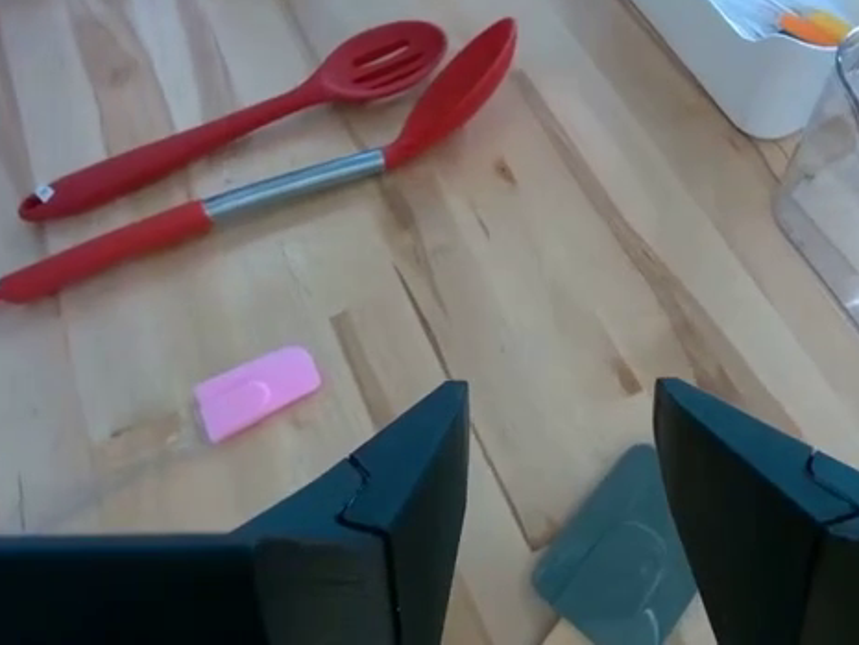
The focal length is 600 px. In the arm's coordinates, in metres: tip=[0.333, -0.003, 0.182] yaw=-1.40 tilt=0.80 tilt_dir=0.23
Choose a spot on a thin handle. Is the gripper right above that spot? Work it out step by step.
Thin handle: pixel (132, 170)
Where the gripper would land: (563, 520)
Error right in the picture ≈ -0.247 m
Error up in the picture ≈ 0.193 m
Picture right, in the arm's axes = (cos(yaw), sin(yaw)) = (cos(-1.40), sin(-1.40)) = (0.170, -0.985)
Picture up, in the arm's axes = (-sin(yaw), cos(yaw)) = (0.985, 0.170)
Move = error right × picture right + error up × picture up = -0.247 × (0.170, -0.985) + 0.193 × (0.985, 0.170) = (0.148, 0.276) m
Target = tip + move = (0.333, -0.003) + (0.148, 0.276) = (0.481, 0.273) m
Length of the move = √(0.148² + 0.276²) = 0.313 m
Lined up (within 0.02 m)? 0.313 ≥ 0.02, so no
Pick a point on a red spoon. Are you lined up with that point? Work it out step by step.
Red spoon: pixel (390, 56)
Where the gripper would land: (563, 520)
Error right in the picture ≈ -0.102 m
Error up in the picture ≈ 0.281 m
Picture right, in the arm's axes = (cos(yaw), sin(yaw)) = (cos(-1.40), sin(-1.40)) = (0.170, -0.985)
Picture up, in the arm's axes = (-sin(yaw), cos(yaw)) = (0.985, 0.170)
Move = error right × picture right + error up × picture up = -0.102 × (0.170, -0.985) + 0.281 × (0.985, 0.170) = (0.259, 0.148) m
Target = tip + move = (0.333, -0.003) + (0.259, 0.148) = (0.592, 0.145) m
Length of the move = √(0.259² + 0.148²) = 0.298 m
Lined up (within 0.02 m)? 0.298 ≥ 0.02, so no
